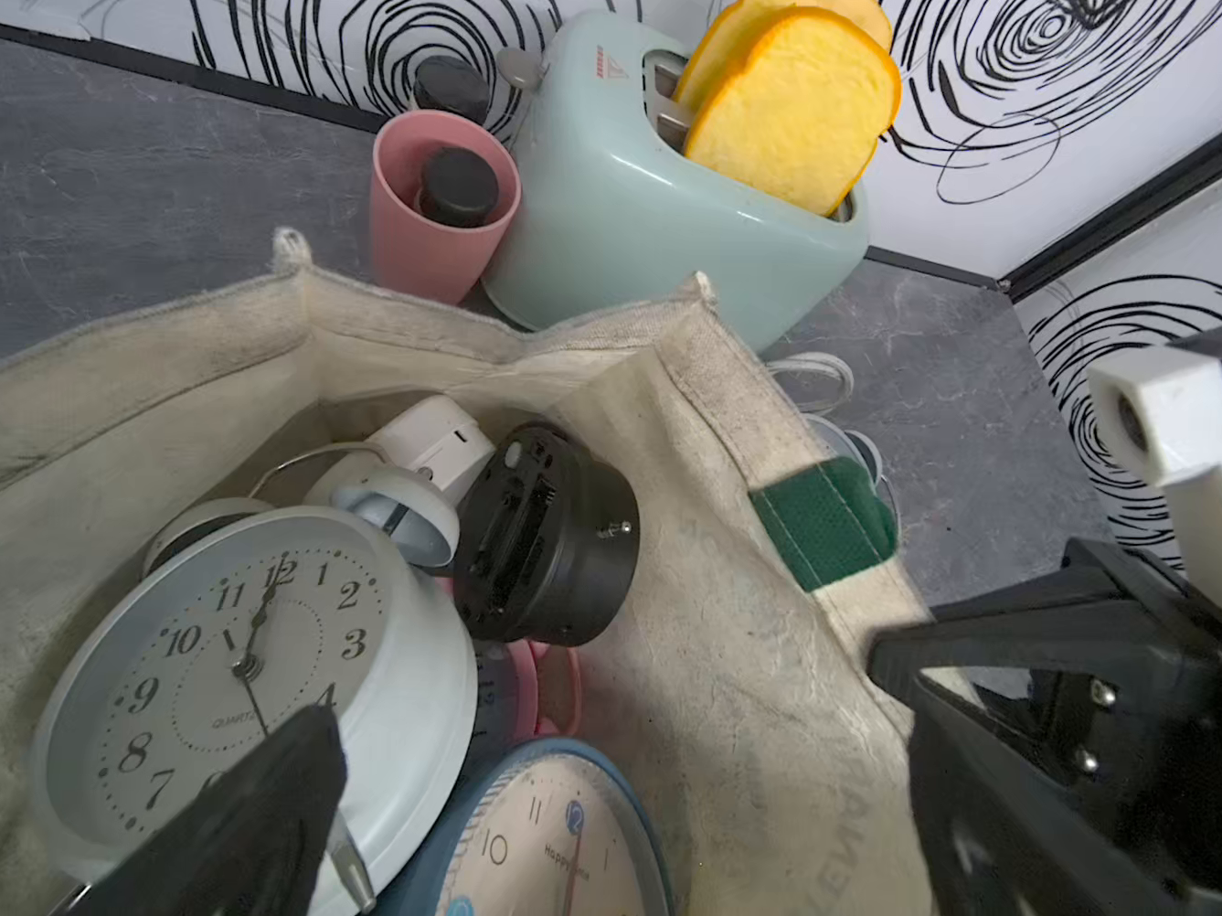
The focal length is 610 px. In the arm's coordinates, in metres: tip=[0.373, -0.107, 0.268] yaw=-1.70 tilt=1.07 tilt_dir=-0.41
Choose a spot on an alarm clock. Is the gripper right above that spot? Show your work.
Alarm clock: pixel (288, 614)
Going straight down, the gripper lands at: (446, 746)
Offset right in the picture ≈ -0.055 m
Offset up in the picture ≈ 0.035 m
Picture right, in the arm's axes = (cos(yaw), sin(yaw)) = (cos(-1.70), sin(-1.70)) = (-0.129, -0.992)
Picture up, in the arm's axes = (-sin(yaw), cos(yaw)) = (0.992, -0.129)
Move = offset right × picture right + offset up × picture up = -0.055 × (-0.129, -0.992) + 0.035 × (0.992, -0.129) = (0.042, 0.050) m
Goal = tip + move = (0.373, -0.107) + (0.042, 0.050) = (0.415, -0.057) m
Distance to move = √(0.042² + 0.050²) = 0.065 m
Lined up (within 0.02 m)? 0.065 ≥ 0.02, so no
